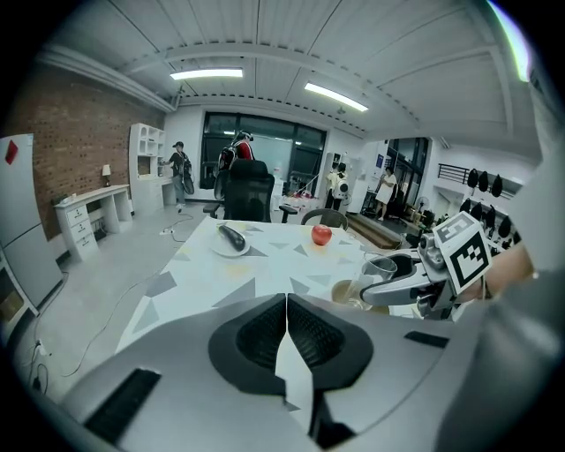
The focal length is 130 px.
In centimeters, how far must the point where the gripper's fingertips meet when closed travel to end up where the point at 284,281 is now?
21.0

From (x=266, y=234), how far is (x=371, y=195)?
14.256 ft

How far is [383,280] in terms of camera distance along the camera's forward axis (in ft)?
0.523

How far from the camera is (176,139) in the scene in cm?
251.0

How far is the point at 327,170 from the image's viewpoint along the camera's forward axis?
344.6cm

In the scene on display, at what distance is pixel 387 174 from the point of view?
322.4 centimetres

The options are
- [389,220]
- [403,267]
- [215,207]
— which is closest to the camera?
[403,267]

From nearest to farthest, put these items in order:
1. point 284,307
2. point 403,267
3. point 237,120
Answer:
point 284,307 < point 403,267 < point 237,120

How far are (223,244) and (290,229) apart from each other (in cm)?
30.1

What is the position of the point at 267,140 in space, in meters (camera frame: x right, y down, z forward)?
(-0.474, -2.412, 3.273)

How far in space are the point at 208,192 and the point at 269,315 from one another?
12.851 ft

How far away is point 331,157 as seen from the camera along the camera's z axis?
10.640 ft

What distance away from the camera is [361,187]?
3.513m

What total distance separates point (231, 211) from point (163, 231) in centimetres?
152.0

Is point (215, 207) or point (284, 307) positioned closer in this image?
point (284, 307)

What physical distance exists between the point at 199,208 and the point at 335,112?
13.504 ft

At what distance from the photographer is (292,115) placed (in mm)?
2824

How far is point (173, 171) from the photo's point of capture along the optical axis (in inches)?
96.26

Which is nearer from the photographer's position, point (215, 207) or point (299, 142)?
point (215, 207)

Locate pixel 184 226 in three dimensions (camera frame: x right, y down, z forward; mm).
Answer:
(-1708, -32, 1968)

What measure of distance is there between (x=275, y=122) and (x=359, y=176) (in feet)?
9.353

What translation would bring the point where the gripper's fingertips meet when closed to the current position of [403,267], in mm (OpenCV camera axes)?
(194, 13, 71)

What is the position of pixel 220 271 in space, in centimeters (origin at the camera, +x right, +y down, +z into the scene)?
(-15.8, 10.5, 29.8)

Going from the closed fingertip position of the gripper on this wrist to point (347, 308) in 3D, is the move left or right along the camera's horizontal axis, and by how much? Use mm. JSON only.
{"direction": "right", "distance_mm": 32}

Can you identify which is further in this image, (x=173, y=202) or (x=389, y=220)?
(x=389, y=220)

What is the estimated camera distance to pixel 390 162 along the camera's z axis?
3.684 m

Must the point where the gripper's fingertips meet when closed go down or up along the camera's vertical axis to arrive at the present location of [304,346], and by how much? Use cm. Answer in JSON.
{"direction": "down", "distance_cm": 3.0}
